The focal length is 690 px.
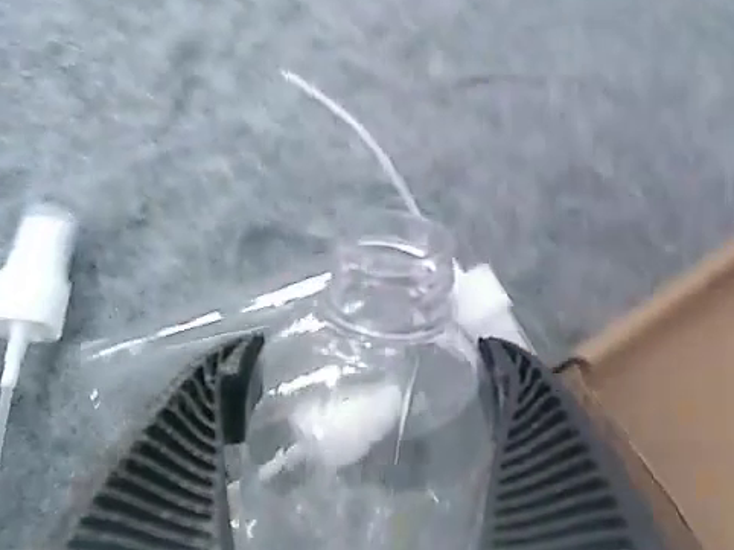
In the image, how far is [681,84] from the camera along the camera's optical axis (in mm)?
304

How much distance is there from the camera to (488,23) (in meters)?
0.304

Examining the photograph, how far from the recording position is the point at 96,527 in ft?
0.279

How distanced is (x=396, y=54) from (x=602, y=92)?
9.2cm

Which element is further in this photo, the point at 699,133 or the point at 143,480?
the point at 699,133

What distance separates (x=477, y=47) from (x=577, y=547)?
0.252 meters

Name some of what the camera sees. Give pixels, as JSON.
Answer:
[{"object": "open bottle", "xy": [372, 465]}]

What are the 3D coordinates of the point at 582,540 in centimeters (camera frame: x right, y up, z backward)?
(2.6, -3.2, -8.5)

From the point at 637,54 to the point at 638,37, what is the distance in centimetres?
1.0

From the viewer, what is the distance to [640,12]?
319 millimetres

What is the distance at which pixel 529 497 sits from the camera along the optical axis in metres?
0.093

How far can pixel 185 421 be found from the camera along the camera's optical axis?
0.346 ft

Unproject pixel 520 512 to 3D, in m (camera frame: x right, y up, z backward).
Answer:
(0.020, -0.031, -0.091)

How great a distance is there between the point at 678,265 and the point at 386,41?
147 mm

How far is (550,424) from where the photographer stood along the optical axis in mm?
106

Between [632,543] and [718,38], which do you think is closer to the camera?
[632,543]

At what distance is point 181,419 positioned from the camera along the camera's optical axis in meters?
0.106
